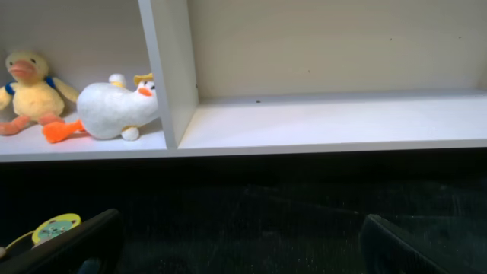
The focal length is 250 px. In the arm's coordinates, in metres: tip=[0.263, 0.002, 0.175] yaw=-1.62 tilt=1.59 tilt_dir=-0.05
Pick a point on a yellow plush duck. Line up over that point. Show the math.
Yellow plush duck: at (38, 101)
Where the gripper would land: below the image
Offset right in the image ≈ -0.324 m
Offset up in the image ≈ 0.286 m
Image right, in the arm's axes = (cos(yaw), sin(yaw)) = (cos(-1.62), sin(-1.62)) = (-0.049, -0.999)
Image up, in the arm's axes = (-sin(yaw), cos(yaw)) = (0.999, -0.049)
Move = offset right × image right + offset up × image up = -0.324 × (-0.049, -0.999) + 0.286 × (0.999, -0.049) = (0.302, 0.310) m
Target = tip + move = (0.263, 0.002) + (0.302, 0.310) = (0.565, 0.312) m
Distance to move = √(0.302² + 0.310²) = 0.433 m
Already lined up (within 0.02 m)? 0.433 ≥ 0.02, so no
